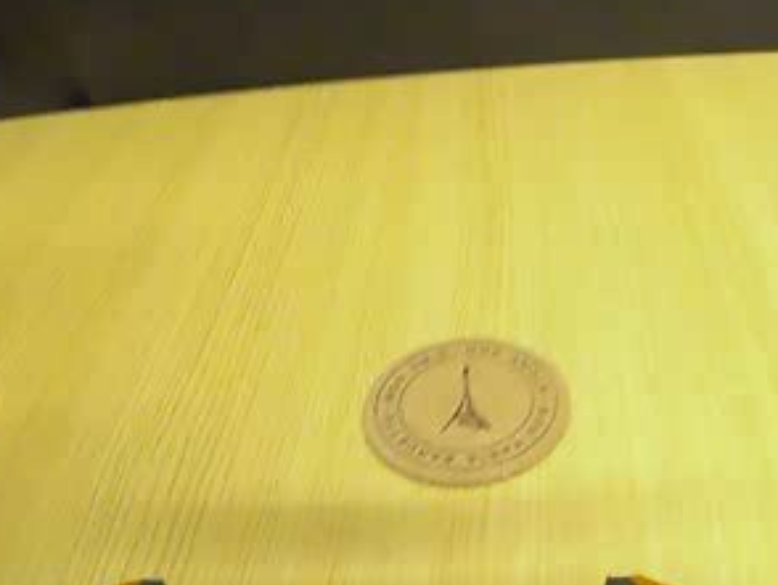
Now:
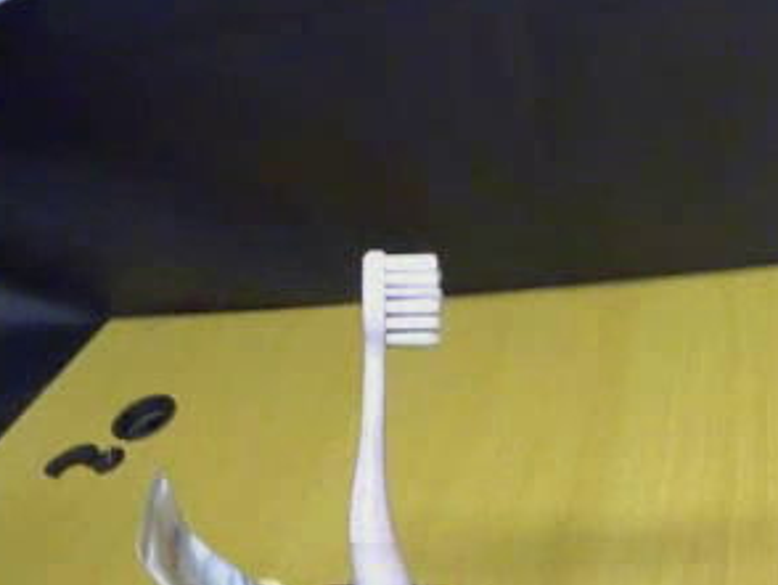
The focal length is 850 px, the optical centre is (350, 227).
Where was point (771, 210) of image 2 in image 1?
[323, 32]
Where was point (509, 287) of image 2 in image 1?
[133, 99]
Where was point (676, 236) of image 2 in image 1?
[249, 54]
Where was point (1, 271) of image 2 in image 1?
out of view
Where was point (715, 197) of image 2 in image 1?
[276, 20]
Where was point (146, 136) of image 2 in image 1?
out of view
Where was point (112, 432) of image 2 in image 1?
out of view
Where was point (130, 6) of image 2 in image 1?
out of view
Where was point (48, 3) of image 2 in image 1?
out of view
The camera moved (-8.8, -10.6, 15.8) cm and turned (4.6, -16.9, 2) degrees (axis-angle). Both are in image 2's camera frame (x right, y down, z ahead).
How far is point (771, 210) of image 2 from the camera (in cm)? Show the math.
Same point in image 1: (323, 32)
Lens distortion: too large to triangulate
Depth by eye: about 45.5 cm
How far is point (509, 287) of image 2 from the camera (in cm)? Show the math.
Same point in image 1: (133, 99)
Lens distortion: too large to triangulate
Depth by eye: about 55.7 cm
